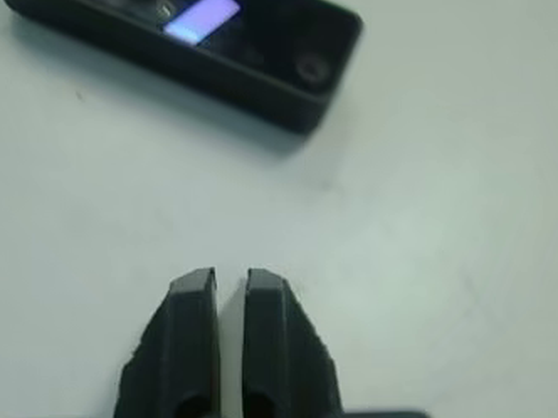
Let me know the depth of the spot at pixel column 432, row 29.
Roughly 15.9cm.
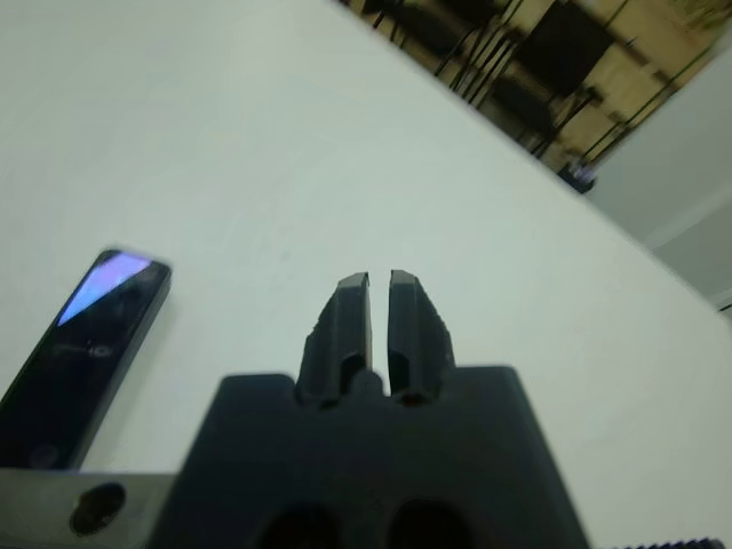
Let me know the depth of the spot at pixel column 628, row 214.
Roughly 214.8cm.
